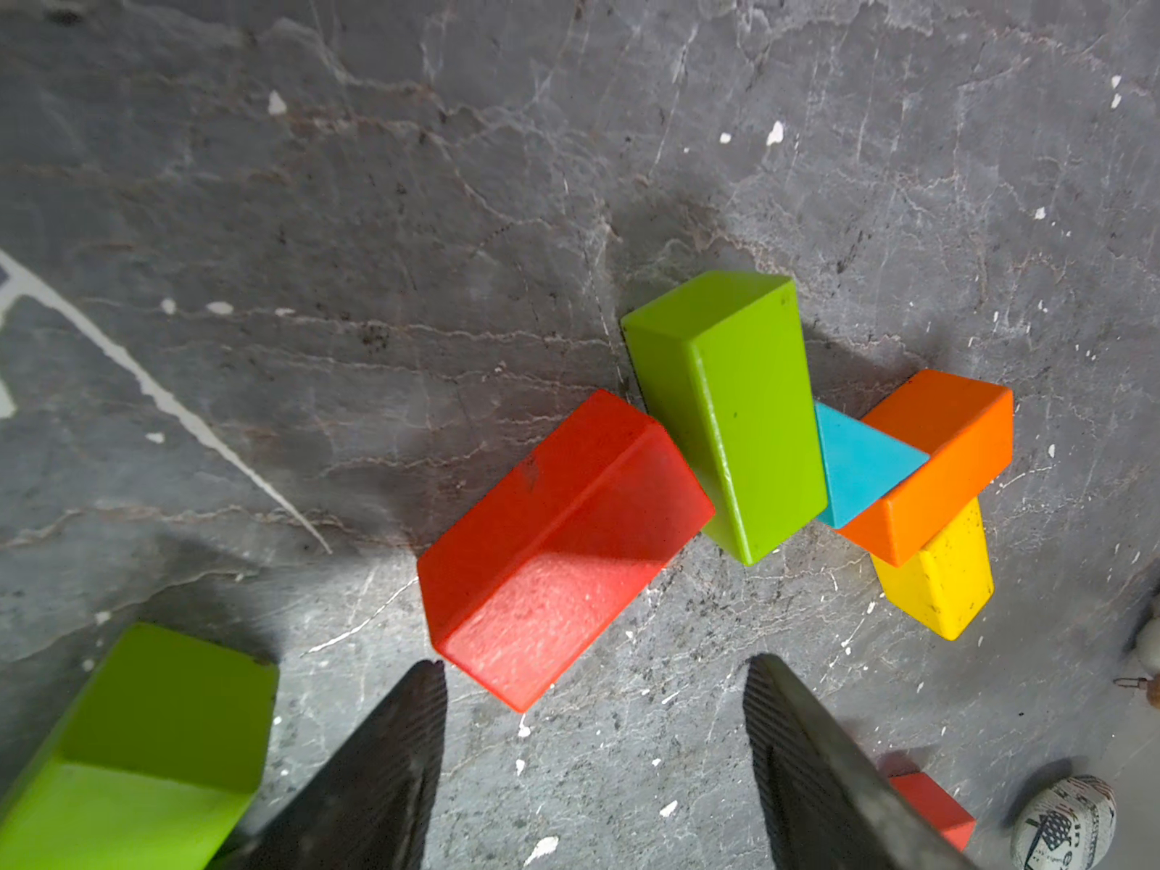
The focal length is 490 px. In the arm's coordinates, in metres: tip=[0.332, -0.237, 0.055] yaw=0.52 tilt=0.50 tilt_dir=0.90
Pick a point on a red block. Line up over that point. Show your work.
Red block: at (536, 569)
Where the gripper would land: (574, 660)
Error right in the picture ≈ -0.008 m
Error up in the picture ≈ 0.023 m
Picture right, in the arm's axes = (cos(yaw), sin(yaw)) = (cos(0.52), sin(0.52)) = (0.868, 0.497)
Picture up, in the arm's axes = (-sin(yaw), cos(yaw)) = (-0.497, 0.868)
Move = error right * picture right + error up * picture up = -0.008 * (0.868, 0.497) + 0.023 * (-0.497, 0.868) = (-0.018, 0.016) m
Goal = tip + move = (0.332, -0.237) + (-0.018, 0.016) = (0.314, -0.221) m
Distance to move = sqrt((-0.018)^2 + 0.016^2) = 0.024 m
Lined up already (within 0.02 m)? 0.024 >= 0.02, so no
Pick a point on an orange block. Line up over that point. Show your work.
Orange block: at (947, 412)
Where the gripper would land: (574, 660)
Error right in the picture ≈ 0.134 m
Error up in the picture ≈ 0.033 m
Picture right, in the arm's axes = (cos(yaw), sin(yaw)) = (cos(0.52), sin(0.52)) = (0.868, 0.497)
Picture up, in the arm's axes = (-sin(yaw), cos(yaw)) = (-0.497, 0.868)
Move = error right * picture right + error up * picture up = 0.134 * (0.868, 0.497) + 0.033 * (-0.497, 0.868) = (0.100, 0.095) m
Goal = tip + move = (0.332, -0.237) + (0.100, 0.095) = (0.432, -0.142) m
Distance to move = sqrt(0.100^2 + 0.095^2) = 0.138 m
Lined up already (within 0.02 m)? 0.138 >= 0.02, so no
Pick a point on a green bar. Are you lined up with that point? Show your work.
Green bar: at (135, 789)
Where the gripper would land: (574, 660)
Error right in the picture ≈ -0.071 m
Error up in the picture ≈ 0.004 m
Picture right, in the arm's axes = (cos(yaw), sin(yaw)) = (cos(0.52), sin(0.52)) = (0.868, 0.497)
Picture up, in the arm's axes = (-sin(yaw), cos(yaw)) = (-0.497, 0.868)
Move = error right * picture right + error up * picture up = -0.071 * (0.868, 0.497) + 0.004 * (-0.497, 0.868) = (-0.064, -0.032) m
Goal = tip + move = (0.332, -0.237) + (-0.064, -0.032) = (0.268, -0.269) m
Distance to move = sqrt((-0.064)^2 + (-0.032)^2) = 0.072 m
Lined up (within 0.02 m)? 0.072 >= 0.02, so no
